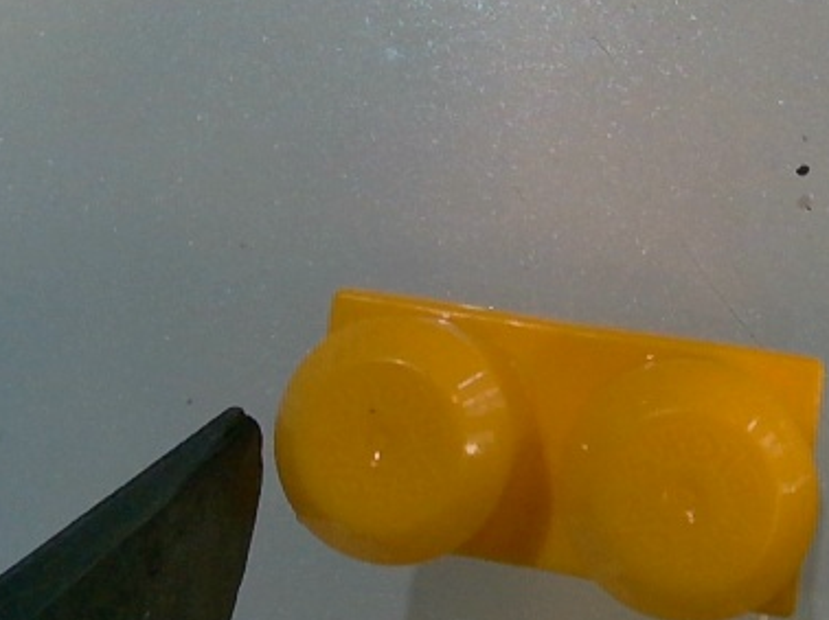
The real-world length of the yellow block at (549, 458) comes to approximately 6 cm.
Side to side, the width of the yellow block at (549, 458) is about 3 cm.
